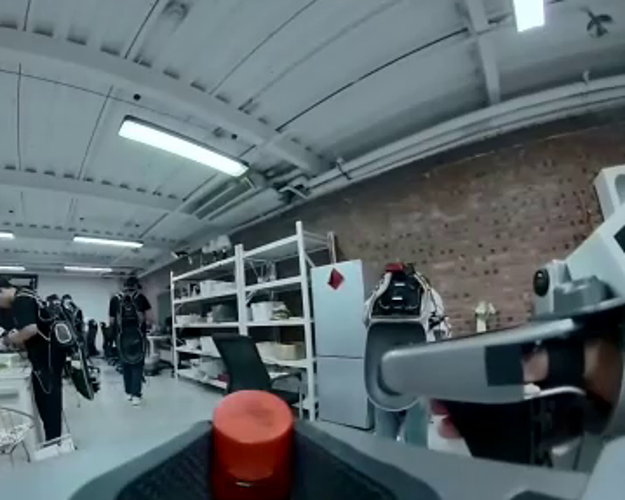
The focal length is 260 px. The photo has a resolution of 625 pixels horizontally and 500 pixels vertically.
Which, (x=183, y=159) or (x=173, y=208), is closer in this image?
(x=183, y=159)

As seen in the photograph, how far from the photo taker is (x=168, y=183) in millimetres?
3153

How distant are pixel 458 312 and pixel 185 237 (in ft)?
16.068

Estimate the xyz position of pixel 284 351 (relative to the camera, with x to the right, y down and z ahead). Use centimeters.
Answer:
(-26.6, 104.6, 259.0)

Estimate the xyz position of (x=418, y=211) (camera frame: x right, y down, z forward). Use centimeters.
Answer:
(109.0, -40.5, 274.8)

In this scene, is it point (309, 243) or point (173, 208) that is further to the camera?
point (173, 208)

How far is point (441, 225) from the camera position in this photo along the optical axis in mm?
2599

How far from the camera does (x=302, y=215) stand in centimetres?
358.7

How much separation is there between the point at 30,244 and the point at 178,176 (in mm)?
3729

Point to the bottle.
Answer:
(255, 479)

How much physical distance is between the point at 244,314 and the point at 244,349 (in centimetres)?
142.9

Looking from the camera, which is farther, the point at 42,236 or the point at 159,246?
the point at 159,246

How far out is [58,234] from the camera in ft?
11.113

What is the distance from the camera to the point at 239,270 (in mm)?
3144

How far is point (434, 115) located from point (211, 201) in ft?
9.219

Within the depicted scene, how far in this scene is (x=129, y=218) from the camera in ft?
12.504

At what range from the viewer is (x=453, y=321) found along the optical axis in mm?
2366

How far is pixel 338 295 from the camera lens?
2.391 meters
